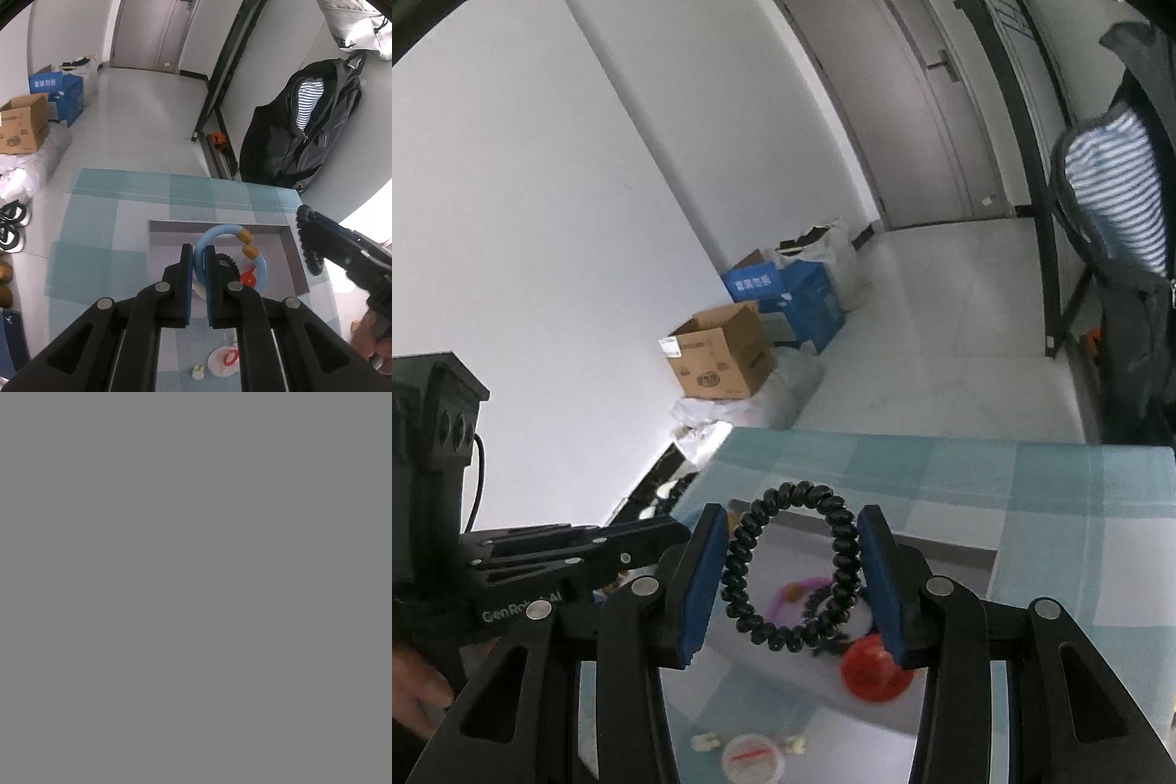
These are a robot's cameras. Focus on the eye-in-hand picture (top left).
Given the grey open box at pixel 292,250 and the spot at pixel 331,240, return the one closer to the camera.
The spot at pixel 331,240

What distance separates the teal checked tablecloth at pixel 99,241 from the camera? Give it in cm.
Roughly 19.8 centimeters

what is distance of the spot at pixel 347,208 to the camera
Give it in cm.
Roughly 33.4 centimeters

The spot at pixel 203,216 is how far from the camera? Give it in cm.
Roughly 26.9 centimeters

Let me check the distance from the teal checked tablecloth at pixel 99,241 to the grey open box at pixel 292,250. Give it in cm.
Roughly 24.1 centimeters

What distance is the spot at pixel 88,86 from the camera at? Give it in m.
Roughly 0.950 meters

